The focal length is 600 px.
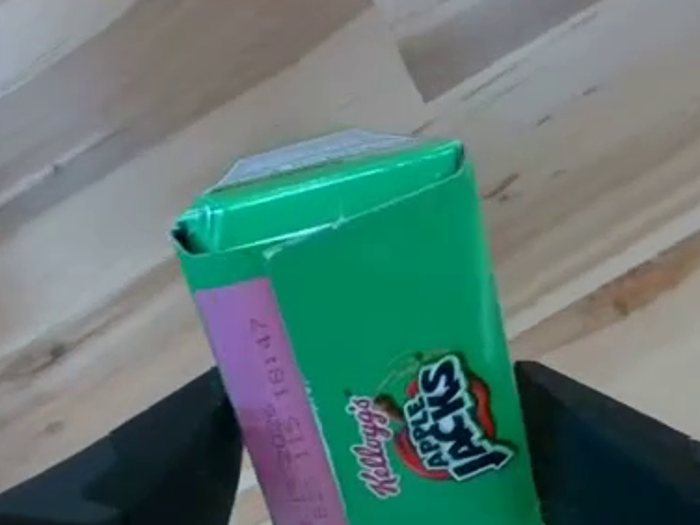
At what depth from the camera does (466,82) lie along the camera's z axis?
0.652ft

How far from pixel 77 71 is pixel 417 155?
0.478 feet

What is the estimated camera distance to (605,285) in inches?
8.80

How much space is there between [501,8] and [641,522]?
0.168 metres

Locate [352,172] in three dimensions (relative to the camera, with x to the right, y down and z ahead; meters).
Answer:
(0.000, -0.011, 0.074)

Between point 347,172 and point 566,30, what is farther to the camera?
point 566,30

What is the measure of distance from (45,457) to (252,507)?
3.00 inches

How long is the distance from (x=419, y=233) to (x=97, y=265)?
149 mm

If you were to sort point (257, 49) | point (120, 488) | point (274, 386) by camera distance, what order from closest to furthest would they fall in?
point (120, 488) → point (274, 386) → point (257, 49)

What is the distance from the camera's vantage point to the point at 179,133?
18.9 centimetres

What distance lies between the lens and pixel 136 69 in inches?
7.18

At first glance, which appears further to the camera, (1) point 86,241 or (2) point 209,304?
(1) point 86,241

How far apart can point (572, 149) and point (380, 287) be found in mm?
157

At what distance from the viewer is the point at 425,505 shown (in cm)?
8.4

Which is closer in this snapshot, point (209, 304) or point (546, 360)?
point (209, 304)

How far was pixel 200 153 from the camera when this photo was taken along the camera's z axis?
19.1cm

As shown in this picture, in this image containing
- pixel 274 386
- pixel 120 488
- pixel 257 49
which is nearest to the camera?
pixel 120 488

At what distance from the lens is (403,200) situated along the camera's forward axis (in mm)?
74

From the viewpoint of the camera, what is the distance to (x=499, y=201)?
0.210 m

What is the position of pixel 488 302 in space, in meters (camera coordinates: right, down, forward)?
(0.018, 0.005, 0.080)

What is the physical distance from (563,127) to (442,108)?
0.043 m

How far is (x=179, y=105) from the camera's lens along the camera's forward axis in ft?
0.612

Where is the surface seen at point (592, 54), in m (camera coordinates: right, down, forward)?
(0.080, -0.068, 0.203)
